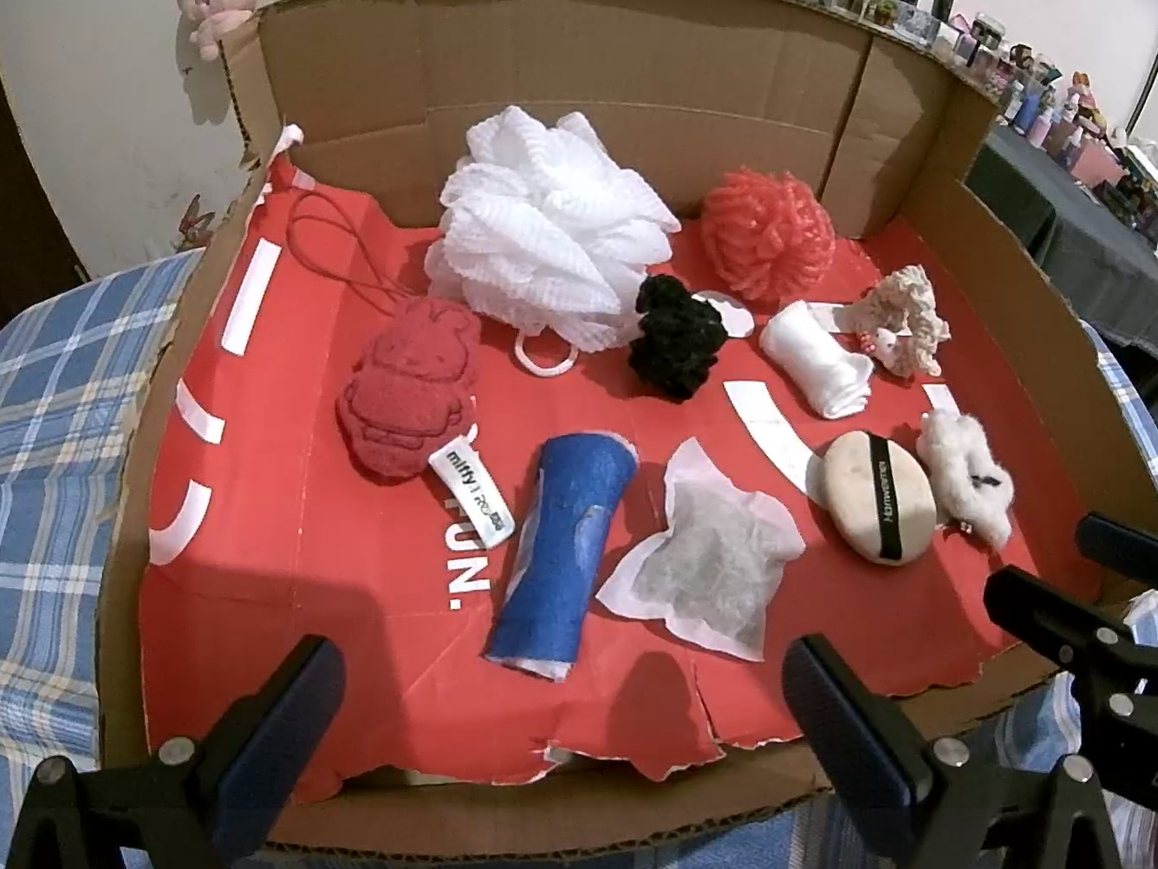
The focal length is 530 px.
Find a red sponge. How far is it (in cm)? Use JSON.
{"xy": [406, 398], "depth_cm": 15.9}
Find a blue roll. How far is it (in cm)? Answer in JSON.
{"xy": [566, 554], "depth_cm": 14.9}
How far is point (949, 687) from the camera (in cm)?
13.3
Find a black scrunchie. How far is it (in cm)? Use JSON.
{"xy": [674, 346], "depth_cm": 17.2}
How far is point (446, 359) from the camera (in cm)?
16.8
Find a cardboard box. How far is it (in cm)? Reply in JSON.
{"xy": [562, 60], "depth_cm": 17.6}
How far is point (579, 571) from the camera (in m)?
0.15
